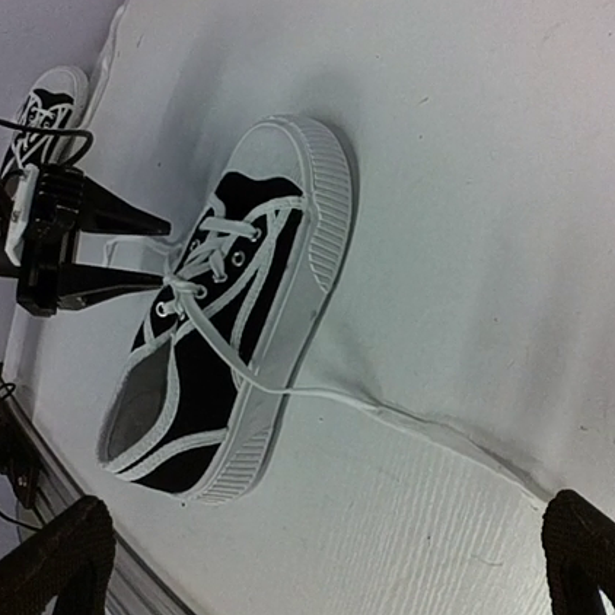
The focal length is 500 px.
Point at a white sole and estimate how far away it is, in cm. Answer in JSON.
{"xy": [238, 465], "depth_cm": 26.9}
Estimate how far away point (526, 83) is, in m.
0.238
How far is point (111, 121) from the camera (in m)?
0.572
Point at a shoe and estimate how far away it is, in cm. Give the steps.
Position in the image: (225, 334)
Edge pixels: (164, 279), (310, 335)
Span in the image = √((310 - 164)² + (335 - 279)²) = 156 px
Physical span ≈ 8.6 cm
Depth = focal length · physical span / span in the image = 500 · 8.6 / 156 = 27.6 cm
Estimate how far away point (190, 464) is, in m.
0.253
